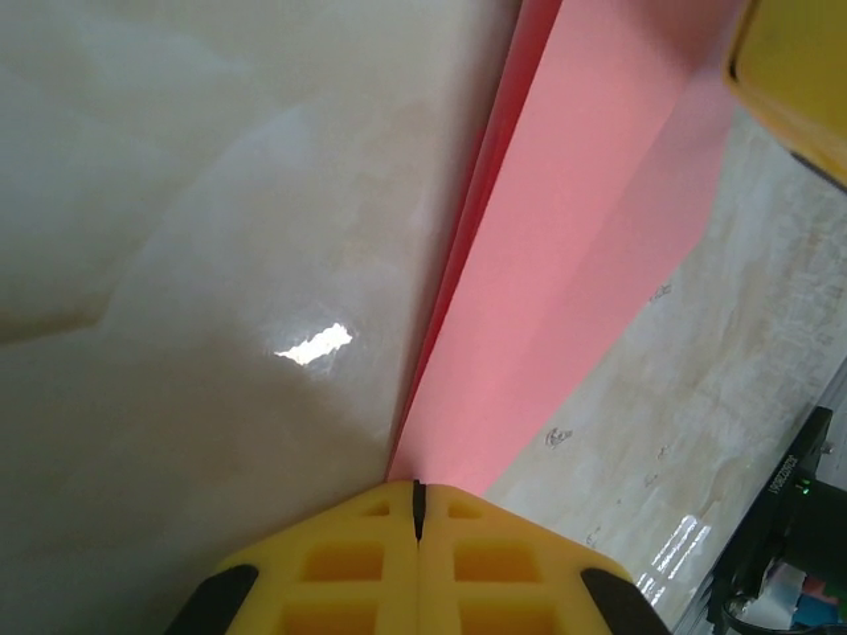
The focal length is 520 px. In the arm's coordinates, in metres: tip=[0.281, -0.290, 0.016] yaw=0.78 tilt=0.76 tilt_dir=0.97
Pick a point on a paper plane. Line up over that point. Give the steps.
Paper plane: at (555, 291)
Spot straight below the gripper: (406, 503)
Error right in the picture ≈ 0.037 m
Error up in the picture ≈ 0.034 m
Picture right, in the arm's axes = (cos(yaw), sin(yaw)) = (cos(0.78), sin(0.78)) = (0.711, 0.703)
Picture up, in the arm's axes = (-sin(yaw), cos(yaw)) = (-0.703, 0.711)
Move = error right × picture right + error up × picture up = 0.037 × (0.711, 0.703) + 0.034 × (-0.703, 0.711) = (0.002, 0.050) m
Target = tip + move = (0.281, -0.290) + (0.002, 0.050) = (0.283, -0.240) m
Length of the move = √(0.002² + 0.050²) = 0.050 m
Lined up to begin with (within 0.02 m)? 0.050 ≥ 0.02, so no
